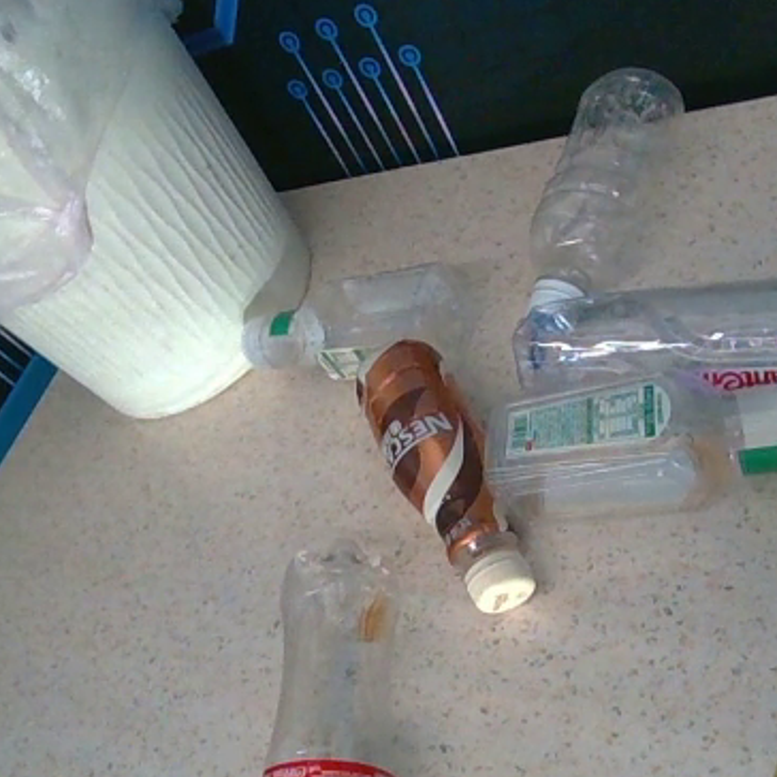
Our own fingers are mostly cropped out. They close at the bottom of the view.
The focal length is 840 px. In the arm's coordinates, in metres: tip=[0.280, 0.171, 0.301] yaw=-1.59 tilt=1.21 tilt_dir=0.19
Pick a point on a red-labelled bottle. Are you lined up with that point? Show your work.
Red-labelled bottle: pixel (331, 775)
Spot straight below the gripper: below the picture
Gap right in the picture: about -0.139 m
Gap up in the picture: about 0.094 m
Picture right, in the arm's axes = (cos(yaw), sin(yaw)) = (cos(-1.59), sin(-1.59)) = (-0.019, -1.000)
Picture up, in the arm's axes = (-sin(yaw), cos(yaw)) = (1.000, -0.019)
Move = gap right * picture right + gap up * picture up = -0.139 * (-0.019, -1.000) + 0.094 * (1.000, -0.019) = (0.097, 0.137) m
Target = tip + move = (0.280, 0.171) + (0.097, 0.137) = (0.377, 0.308) m
Length of the move = sqrt(0.097^2 + 0.137^2) = 0.168 m
Lined up (within 0.02 m)? 0.168 >= 0.02, so no
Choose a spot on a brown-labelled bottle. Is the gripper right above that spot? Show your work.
Brown-labelled bottle: pixel (436, 455)
Spot straight below the gripper: below the picture
Gap right in the picture: about -0.079 m
Gap up in the picture: about 0.251 m
Picture right, in the arm's axes = (cos(yaw), sin(yaw)) = (cos(-1.59), sin(-1.59)) = (-0.019, -1.000)
Picture up, in the arm's axes = (-sin(yaw), cos(yaw)) = (1.000, -0.019)
Move = gap right * picture right + gap up * picture up = -0.079 * (-0.019, -1.000) + 0.251 * (1.000, -0.019) = (0.253, 0.074) m
Target = tip + move = (0.280, 0.171) + (0.253, 0.074) = (0.533, 0.245) m
Length of the move = sqrt(0.253^2 + 0.074^2) = 0.264 m
Lined up (within 0.02 m)? 0.264 >= 0.02, so no
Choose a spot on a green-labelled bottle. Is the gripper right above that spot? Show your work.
Green-labelled bottle: pixel (609, 445)
Spot straight below the gripper: below the picture
Gap right in the picture: about 0.008 m
Gap up in the picture: about 0.217 m
Picture right, in the arm's axes = (cos(yaw), sin(yaw)) = (cos(-1.59), sin(-1.59)) = (-0.019, -1.000)
Picture up, in the arm's axes = (-sin(yaw), cos(yaw)) = (1.000, -0.019)
Move = gap right * picture right + gap up * picture up = 0.008 * (-0.019, -1.000) + 0.217 * (1.000, -0.019) = (0.217, -0.012) m
Target = tip + move = (0.280, 0.171) + (0.217, -0.012) = (0.497, 0.159) m
Length of the move = sqrt(0.217^2 + (-0.012)^2) = 0.217 m
Lined up (within 0.02 m)? 0.217 >= 0.02, so no
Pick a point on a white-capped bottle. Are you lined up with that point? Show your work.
White-capped bottle: pixel (705, 329)
Spot straight below the gripper: below the picture
Gap right in the picture: about 0.064 m
Gap up in the picture: about 0.270 m
Picture right, in the arm's axes = (cos(yaw), sin(yaw)) = (cos(-1.59), sin(-1.59)) = (-0.019, -1.000)
Picture up, in the arm's axes = (-sin(yaw), cos(yaw)) = (1.000, -0.019)
Move = gap right * picture right + gap up * picture up = 0.064 * (-0.019, -1.000) + 0.270 * (1.000, -0.019) = (0.269, -0.069) m
Target = tip + move = (0.280, 0.171) + (0.269, -0.069) = (0.549, 0.102) m
Length of the move = sqrt(0.269^2 + (-0.069)^2) = 0.278 m
Lined up (within 0.02 m)? 0.278 >= 0.02, so no
